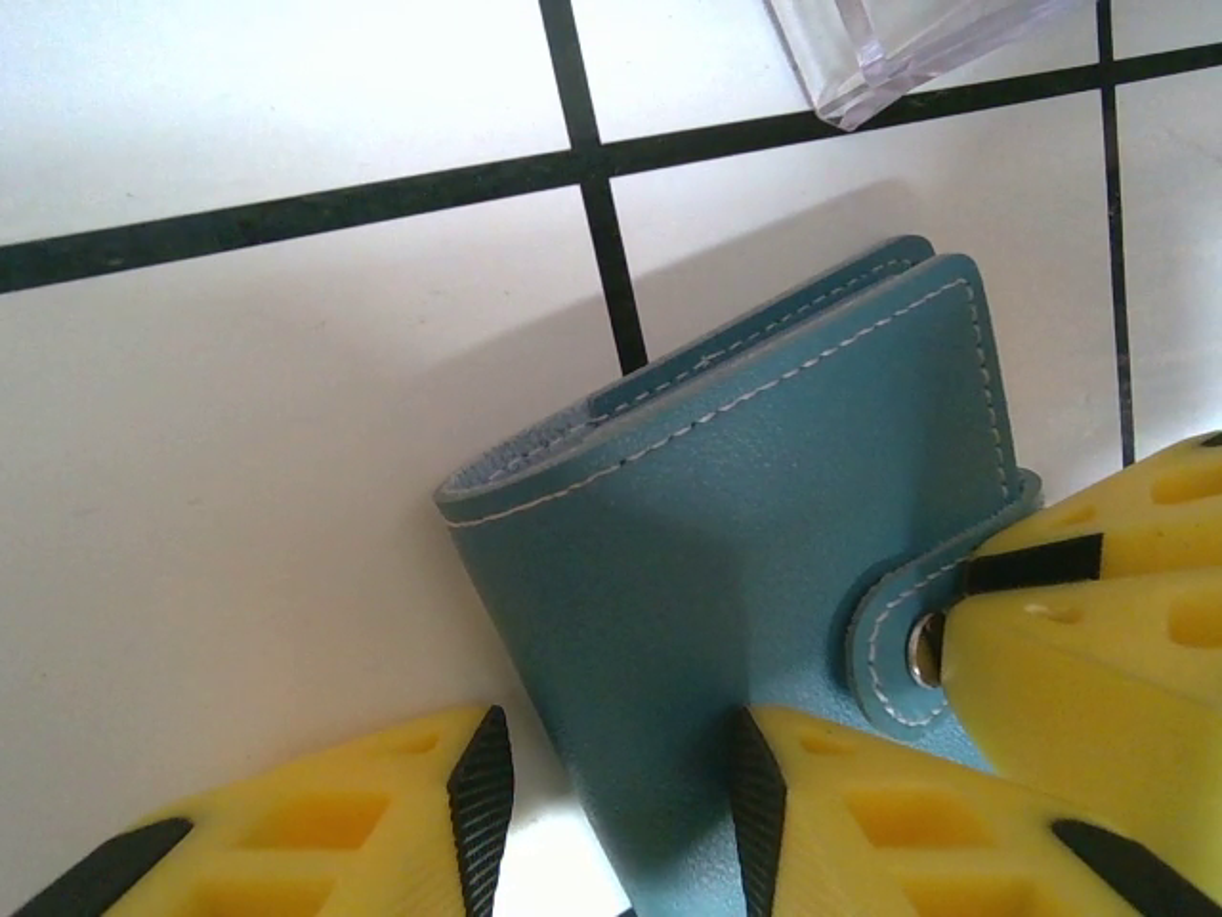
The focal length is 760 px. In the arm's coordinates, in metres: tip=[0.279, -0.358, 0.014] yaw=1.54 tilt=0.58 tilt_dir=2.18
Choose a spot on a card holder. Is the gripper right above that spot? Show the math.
Card holder: at (736, 526)
Where the gripper would land: (618, 738)
Offset right in the image ~ 0.010 m
Offset up in the image ~ 0.027 m
Image right, in the arm's axes = (cos(yaw), sin(yaw)) = (cos(1.54), sin(1.54)) = (0.031, 1.000)
Image up, in the arm's axes = (-sin(yaw), cos(yaw)) = (-1.000, 0.031)
Move = offset right * image right + offset up * image up = 0.010 * (0.031, 1.000) + 0.027 * (-1.000, 0.031) = (-0.027, 0.011) m
Target = tip + move = (0.279, -0.358) + (-0.027, 0.011) = (0.252, -0.347) m
Distance to move = sqrt((-0.027)**2 + 0.011**2) = 0.029 m
Lined up (within 0.02 m)? 0.029 >= 0.02, so no
